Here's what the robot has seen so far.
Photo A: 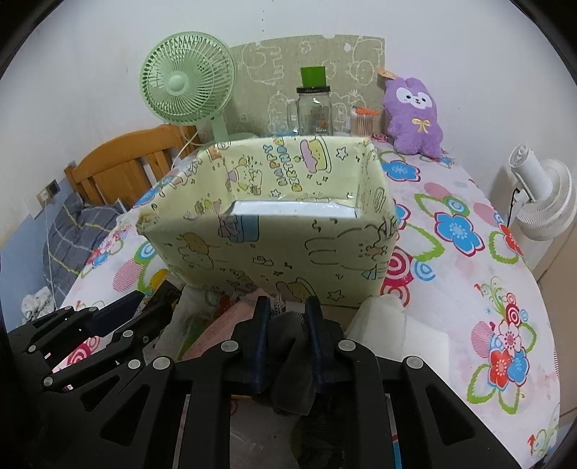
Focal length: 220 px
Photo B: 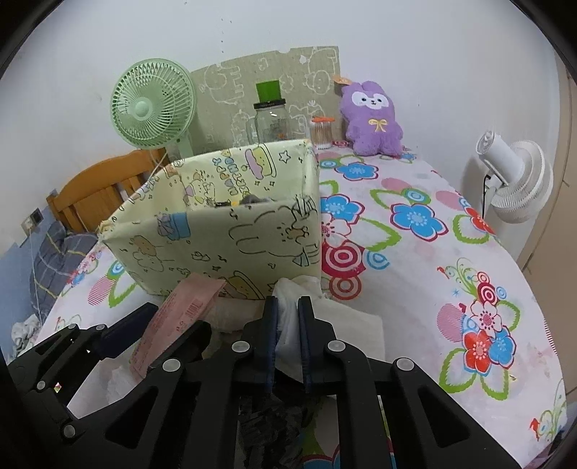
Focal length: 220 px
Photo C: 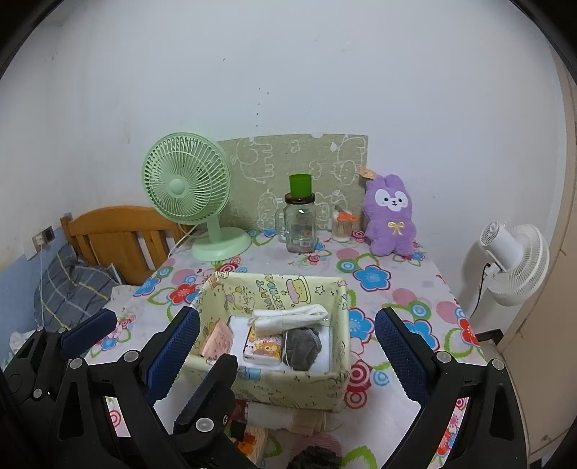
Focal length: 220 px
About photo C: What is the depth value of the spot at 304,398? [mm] 200
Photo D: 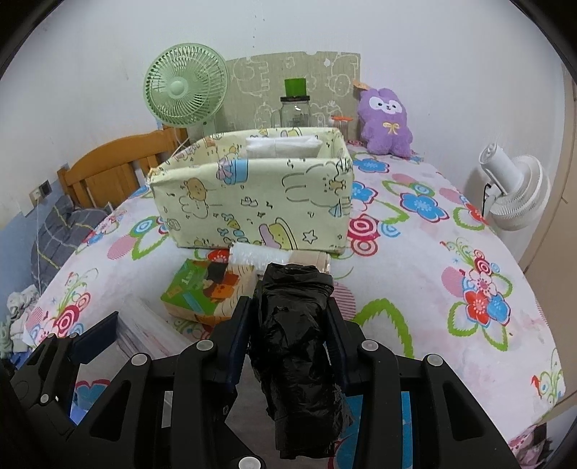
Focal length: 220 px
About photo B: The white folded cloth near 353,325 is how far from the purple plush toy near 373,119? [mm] 457
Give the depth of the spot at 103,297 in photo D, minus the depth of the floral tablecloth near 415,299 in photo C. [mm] -180
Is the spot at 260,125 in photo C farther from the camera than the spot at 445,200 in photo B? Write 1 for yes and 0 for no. 1
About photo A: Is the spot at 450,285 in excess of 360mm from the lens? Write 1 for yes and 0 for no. 0
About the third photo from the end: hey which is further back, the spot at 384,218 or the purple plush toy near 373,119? purple plush toy near 373,119
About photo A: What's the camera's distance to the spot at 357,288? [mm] 160
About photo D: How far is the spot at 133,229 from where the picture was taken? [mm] 297
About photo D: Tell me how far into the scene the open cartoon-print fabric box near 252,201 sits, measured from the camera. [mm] 190
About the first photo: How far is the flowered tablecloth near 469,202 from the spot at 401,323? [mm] 293
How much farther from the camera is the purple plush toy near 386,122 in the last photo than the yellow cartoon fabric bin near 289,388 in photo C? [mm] 253
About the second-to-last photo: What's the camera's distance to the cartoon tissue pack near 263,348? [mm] 277
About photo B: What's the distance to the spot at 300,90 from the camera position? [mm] 483
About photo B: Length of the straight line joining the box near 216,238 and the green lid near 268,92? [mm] 401
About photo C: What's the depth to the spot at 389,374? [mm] 249
